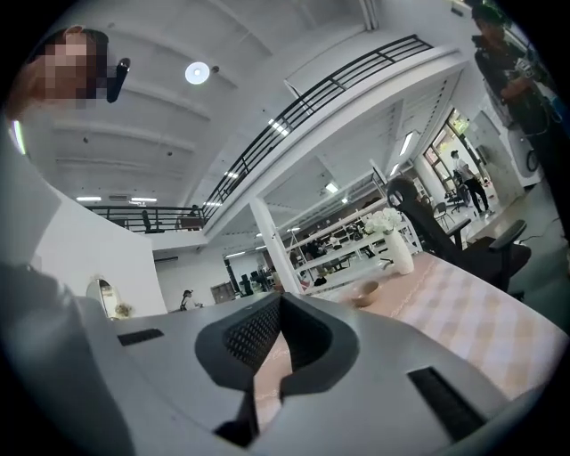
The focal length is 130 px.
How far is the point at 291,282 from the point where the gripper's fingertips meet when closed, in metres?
2.364

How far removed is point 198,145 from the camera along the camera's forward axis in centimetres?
443.8

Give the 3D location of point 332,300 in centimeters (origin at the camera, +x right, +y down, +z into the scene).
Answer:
(23.1, 35.0, 55.8)

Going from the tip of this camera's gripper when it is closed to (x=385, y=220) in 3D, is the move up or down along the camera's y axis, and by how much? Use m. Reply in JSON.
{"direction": "up", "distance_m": 0.072}

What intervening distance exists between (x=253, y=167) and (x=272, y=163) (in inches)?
30.54

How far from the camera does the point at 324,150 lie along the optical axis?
240.3 cm

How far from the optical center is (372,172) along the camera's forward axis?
157.8cm

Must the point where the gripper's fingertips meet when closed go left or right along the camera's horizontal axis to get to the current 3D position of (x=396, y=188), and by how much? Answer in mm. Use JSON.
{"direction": "right", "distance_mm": 634}

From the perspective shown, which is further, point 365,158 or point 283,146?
point 365,158

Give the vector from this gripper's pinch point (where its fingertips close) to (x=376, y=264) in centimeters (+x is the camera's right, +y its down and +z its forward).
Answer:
(139.5, 51.9, 162.2)

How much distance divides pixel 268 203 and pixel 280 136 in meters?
1.806

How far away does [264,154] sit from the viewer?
3014mm

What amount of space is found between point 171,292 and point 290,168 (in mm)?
4957

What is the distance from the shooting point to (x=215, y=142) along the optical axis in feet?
12.476

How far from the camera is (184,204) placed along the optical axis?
5.642 m

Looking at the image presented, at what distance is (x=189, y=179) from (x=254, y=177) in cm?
452.9

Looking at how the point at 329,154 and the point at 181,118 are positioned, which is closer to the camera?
the point at 329,154

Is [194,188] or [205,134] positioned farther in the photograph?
[194,188]

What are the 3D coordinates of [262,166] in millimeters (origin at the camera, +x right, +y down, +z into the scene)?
(-394, -1126, 2391)

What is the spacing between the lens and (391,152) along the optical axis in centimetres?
314.6

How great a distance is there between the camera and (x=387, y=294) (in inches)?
14.38

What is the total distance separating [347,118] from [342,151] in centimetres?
109.0

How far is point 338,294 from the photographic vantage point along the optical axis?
1.952 feet

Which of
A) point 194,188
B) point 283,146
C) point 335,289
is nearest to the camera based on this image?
point 335,289

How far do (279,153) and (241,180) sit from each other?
1542mm

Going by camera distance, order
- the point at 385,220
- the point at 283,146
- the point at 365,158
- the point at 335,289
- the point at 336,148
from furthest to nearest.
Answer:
1. the point at 365,158
2. the point at 336,148
3. the point at 283,146
4. the point at 335,289
5. the point at 385,220

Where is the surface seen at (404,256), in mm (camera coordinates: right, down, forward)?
(460, 118, 399)
